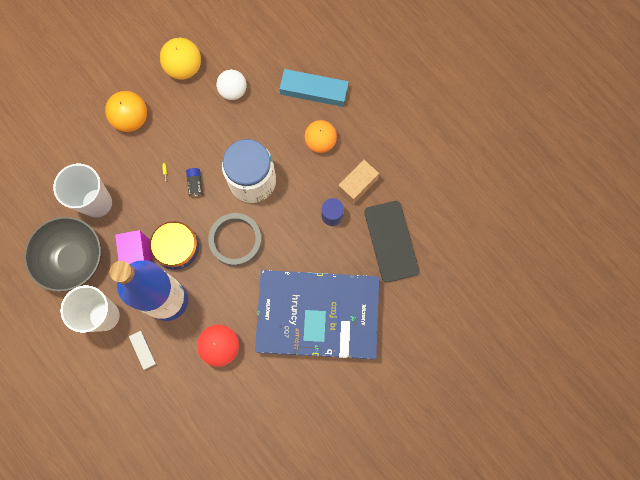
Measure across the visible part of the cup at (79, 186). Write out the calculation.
Actual span: about 10.4 cm
Edge pixels: (56, 177), (111, 200)
Span in pixels = sqrt((111 - 56)^2 + (200 - 177)^2) = 60 px
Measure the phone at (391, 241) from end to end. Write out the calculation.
Actual span: about 14.2 cm
Edge pixels: (381, 204), (401, 278)
Span in pixels = sqrt((401 - 381)^2 + (278 - 204)^2) = 77 px
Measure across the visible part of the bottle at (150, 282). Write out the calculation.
Actual span: about 7.1 cm
Edge pixels: (137, 309), (158, 267)
Span in pixels = sqrt((158 - 137)^2 + (309 - 267)^2) = 47 px
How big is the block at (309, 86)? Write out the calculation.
Actual span: about 12.6 cm
Edge pixels: (281, 81), (346, 94)
Span in pixels = sqrt((346 - 281)^2 + (94 - 81)^2) = 66 px
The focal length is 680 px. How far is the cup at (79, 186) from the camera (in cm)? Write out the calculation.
Depth = focal length * actual span / span in pixels = 680 * 10.4 / 60 = 117.9 cm
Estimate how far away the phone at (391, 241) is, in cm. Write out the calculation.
Depth = focal length * actual span / span in pixels = 680 * 14.2 / 77 = 125.4 cm
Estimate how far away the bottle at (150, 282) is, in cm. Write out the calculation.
Depth = focal length * actual span / span in pixels = 680 * 7.1 / 47 = 102.7 cm
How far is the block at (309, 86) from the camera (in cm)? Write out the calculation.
Depth = focal length * actual span / span in pixels = 680 * 12.6 / 66 = 129.8 cm
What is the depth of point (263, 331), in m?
1.196
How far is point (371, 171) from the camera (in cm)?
125.5
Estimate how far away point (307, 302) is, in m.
1.207
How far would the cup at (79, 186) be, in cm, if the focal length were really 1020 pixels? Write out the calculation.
Depth = focal length * actual span / span in pixels = 1020 * 10.4 / 60 = 176.8 cm
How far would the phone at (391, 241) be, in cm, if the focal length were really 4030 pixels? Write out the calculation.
Depth = focal length * actual span / span in pixels = 4030 * 14.2 / 77 = 743.2 cm
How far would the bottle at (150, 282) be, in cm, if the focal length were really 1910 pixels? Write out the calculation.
Depth = focal length * actual span / span in pixels = 1910 * 7.1 / 47 = 288.5 cm
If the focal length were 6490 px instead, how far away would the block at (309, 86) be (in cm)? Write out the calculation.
Depth = focal length * actual span / span in pixels = 6490 * 12.6 / 66 = 1239.0 cm
